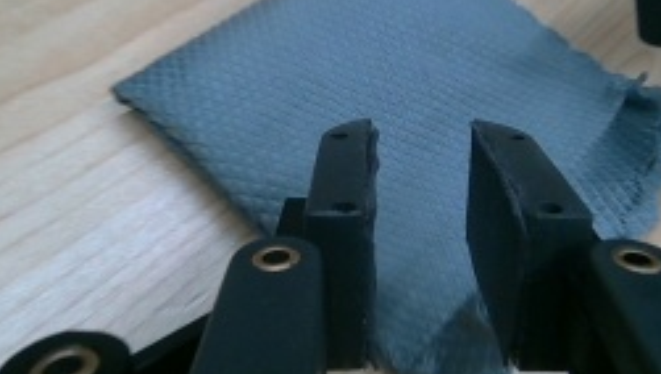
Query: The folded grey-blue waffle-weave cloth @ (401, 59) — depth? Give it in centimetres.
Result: Close to 16.6 cm.
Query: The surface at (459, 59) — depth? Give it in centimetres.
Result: Close to 17.0 cm.
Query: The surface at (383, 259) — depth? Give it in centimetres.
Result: Close to 12.5 cm.
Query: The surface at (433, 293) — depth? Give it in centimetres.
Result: Close to 12.2 cm.
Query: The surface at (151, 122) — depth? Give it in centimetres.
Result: Close to 14.4 cm.
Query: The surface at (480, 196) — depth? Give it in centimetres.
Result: Close to 9.4 cm.
